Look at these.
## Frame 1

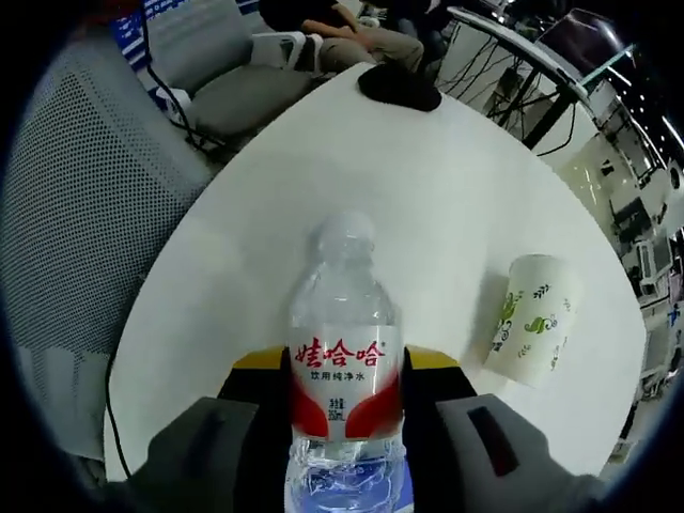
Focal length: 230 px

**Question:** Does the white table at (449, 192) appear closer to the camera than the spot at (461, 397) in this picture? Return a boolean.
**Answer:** False

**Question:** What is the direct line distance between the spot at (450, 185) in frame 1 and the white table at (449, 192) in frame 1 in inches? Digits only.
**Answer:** 0.4

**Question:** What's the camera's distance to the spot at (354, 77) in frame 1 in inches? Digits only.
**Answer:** 9.1

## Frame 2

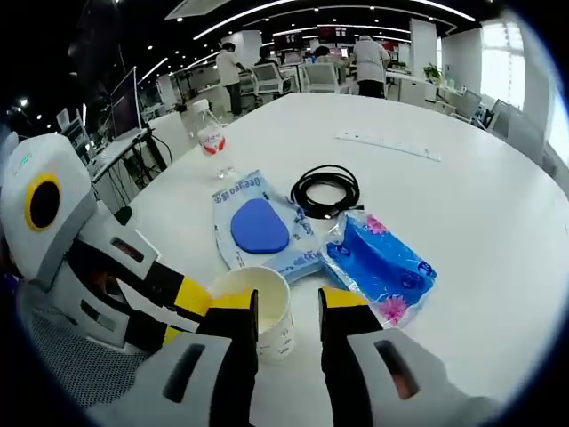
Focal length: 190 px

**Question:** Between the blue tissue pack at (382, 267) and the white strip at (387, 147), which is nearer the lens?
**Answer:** blue tissue pack

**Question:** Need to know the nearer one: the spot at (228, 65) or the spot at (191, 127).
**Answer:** spot at (228, 65)

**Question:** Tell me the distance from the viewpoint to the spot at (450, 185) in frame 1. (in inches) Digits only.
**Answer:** 7.1

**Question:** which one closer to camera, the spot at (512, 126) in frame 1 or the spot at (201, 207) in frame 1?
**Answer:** spot at (201, 207) in frame 1

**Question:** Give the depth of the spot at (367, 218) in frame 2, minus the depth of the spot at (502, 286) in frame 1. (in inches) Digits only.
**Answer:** 3.2

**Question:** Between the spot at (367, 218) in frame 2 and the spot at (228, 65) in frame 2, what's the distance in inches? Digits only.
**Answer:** 136.6

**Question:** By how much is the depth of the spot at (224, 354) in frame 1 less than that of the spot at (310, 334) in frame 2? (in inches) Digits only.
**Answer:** 1.7

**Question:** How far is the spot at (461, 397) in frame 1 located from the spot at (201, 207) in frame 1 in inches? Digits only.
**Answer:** 8.0

